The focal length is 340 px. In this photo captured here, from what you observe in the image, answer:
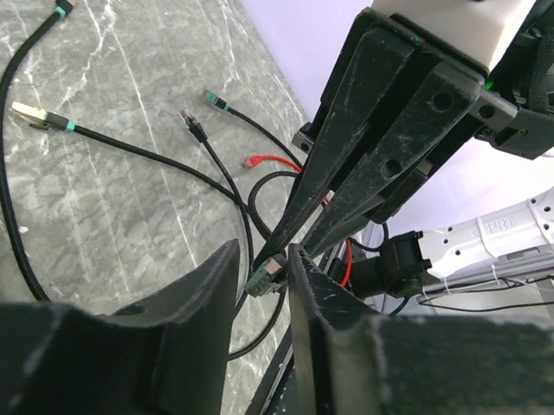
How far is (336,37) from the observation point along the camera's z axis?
68.3 centimetres

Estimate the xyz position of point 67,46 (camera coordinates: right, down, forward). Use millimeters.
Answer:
(-203, -160, 327)

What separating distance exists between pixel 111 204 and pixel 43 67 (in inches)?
5.40

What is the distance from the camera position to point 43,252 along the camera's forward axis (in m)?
0.25

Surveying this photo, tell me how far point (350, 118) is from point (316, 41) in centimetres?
63.4

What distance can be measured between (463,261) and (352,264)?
0.18 metres

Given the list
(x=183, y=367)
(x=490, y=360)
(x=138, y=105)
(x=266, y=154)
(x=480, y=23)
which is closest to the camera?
(x=490, y=360)

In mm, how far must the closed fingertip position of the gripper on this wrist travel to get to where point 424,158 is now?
88

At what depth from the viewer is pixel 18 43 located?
0.952 feet

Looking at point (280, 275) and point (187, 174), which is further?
point (187, 174)

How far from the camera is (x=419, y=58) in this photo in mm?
137

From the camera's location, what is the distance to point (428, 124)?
0.14m

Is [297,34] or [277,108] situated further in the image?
[297,34]

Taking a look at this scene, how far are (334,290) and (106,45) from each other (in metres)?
0.39

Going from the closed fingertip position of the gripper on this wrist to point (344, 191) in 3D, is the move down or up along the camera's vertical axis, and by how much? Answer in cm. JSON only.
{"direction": "up", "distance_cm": 2.6}

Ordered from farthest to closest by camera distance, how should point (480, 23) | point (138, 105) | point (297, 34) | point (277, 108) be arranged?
point (297, 34) → point (277, 108) → point (138, 105) → point (480, 23)

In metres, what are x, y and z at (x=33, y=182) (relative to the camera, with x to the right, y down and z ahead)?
(-0.188, -0.021, 0.259)

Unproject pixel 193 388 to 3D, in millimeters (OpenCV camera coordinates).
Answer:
(-18, 39, 72)

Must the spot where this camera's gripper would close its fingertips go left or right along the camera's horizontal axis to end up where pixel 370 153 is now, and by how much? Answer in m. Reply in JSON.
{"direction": "right", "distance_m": 0.048}

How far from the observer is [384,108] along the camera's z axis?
0.15 m

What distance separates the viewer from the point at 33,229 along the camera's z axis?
248 millimetres

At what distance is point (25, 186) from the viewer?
0.25m

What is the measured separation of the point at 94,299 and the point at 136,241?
0.06 meters

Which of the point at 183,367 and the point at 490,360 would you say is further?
the point at 183,367

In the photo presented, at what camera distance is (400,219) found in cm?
82.3

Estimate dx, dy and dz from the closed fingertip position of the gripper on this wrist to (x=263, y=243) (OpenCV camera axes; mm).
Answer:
(-10, 27, 304)

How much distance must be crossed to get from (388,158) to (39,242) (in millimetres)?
250
